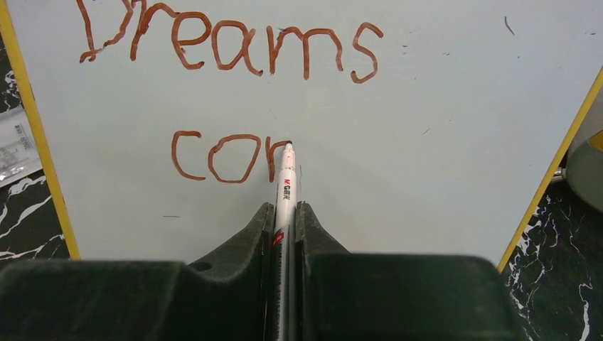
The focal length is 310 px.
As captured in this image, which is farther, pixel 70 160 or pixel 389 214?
pixel 389 214

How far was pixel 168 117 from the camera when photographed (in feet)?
0.609

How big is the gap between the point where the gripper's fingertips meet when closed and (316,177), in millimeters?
69

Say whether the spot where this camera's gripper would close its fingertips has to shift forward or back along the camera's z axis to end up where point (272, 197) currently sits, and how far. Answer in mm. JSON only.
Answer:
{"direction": "forward", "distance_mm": 69}

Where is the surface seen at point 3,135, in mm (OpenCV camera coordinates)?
(-301, -39, 307)

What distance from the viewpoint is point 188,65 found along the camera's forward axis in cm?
17.4

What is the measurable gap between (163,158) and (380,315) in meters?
0.194

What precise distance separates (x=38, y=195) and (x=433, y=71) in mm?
361

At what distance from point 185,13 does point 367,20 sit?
99 mm

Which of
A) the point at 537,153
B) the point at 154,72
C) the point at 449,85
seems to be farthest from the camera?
the point at 537,153

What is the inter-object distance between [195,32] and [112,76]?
53mm

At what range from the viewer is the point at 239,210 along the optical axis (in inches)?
8.67

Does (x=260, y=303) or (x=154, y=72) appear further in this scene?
(x=154, y=72)

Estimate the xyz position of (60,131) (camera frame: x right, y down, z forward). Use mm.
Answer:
(-144, -25, 182)

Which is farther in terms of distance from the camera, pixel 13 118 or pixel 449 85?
pixel 13 118

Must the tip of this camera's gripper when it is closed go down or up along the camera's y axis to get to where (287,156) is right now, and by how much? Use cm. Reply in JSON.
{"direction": "up", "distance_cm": 2.7}

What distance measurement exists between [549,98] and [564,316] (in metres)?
0.288

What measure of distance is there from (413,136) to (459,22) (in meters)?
0.072

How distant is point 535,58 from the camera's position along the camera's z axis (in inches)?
7.56

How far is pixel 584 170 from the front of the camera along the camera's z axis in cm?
35.8

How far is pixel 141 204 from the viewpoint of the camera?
20.9 centimetres

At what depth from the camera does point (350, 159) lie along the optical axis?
211 millimetres

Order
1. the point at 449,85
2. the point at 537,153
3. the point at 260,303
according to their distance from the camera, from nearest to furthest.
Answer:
the point at 260,303
the point at 449,85
the point at 537,153

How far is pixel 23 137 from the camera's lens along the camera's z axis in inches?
12.17

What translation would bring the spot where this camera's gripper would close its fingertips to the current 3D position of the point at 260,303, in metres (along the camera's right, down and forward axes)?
(-0.003, 0.018, -0.066)

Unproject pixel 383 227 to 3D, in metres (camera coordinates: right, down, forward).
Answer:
(0.064, 0.042, 0.240)

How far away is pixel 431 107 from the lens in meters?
0.200
